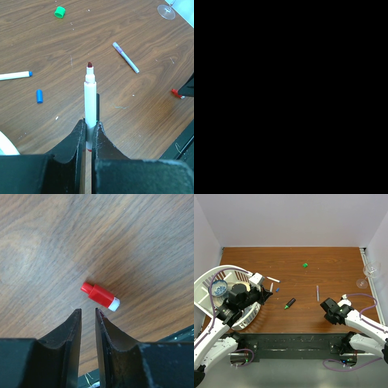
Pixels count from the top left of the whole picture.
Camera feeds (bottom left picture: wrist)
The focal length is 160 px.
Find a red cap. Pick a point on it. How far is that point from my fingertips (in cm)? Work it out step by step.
Where the fingertips would meet: pixel (87, 312), depth ≈ 14.9 cm
Red cap: pixel (100, 297), depth ≈ 15.9 cm
Ahead = object depth - fingertip depth = 15.9 - 14.9 = 1.0 cm
Right of the fingertips ≈ 1.2 cm
Down from the fingertips ≈ -1.4 cm
Total distance = √(ahead² + right² + down²) = √(1.0² + 1.2² + (-1.4)²) = 2.1 cm
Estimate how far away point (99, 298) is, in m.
0.160
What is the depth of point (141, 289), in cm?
15.8
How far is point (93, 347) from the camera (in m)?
0.197
